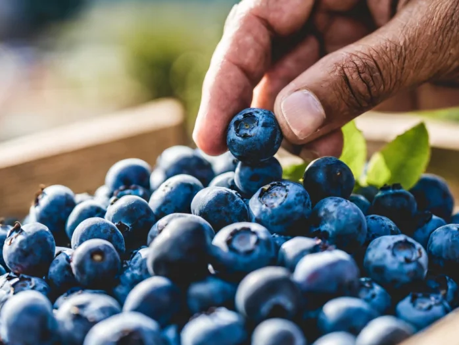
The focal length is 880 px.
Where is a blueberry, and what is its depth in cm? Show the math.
Location: (125, 338)
Edge pixels: (84, 342), (162, 336)
Apparent size = sqrt((162 - 84)**2 + (342 - 336)**2) = 78 px
Actual size ~ 1.7 cm
Depth = focal length * actual size / apparent size = 880 * 1.7 / 78 = 19.2 cm
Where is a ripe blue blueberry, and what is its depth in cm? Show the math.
Location: (268, 295)
Edge pixels: (236, 295), (301, 295)
Apparent size = 301 - 236 = 65 px
Actual size ~ 1.4 cm
Depth = focal length * actual size / apparent size = 880 * 1.4 / 65 = 19.0 cm
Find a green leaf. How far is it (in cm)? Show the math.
Location: (401, 159)
Edge pixels: (370, 185), (428, 136)
Apparent size = sqrt((428 - 370)**2 + (185 - 136)**2) = 76 px
Actual size ~ 2.4 cm
Depth = focal length * actual size / apparent size = 880 * 2.4 / 76 = 27.8 cm
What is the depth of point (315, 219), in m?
0.23
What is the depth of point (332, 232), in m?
0.22
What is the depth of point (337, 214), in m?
0.22
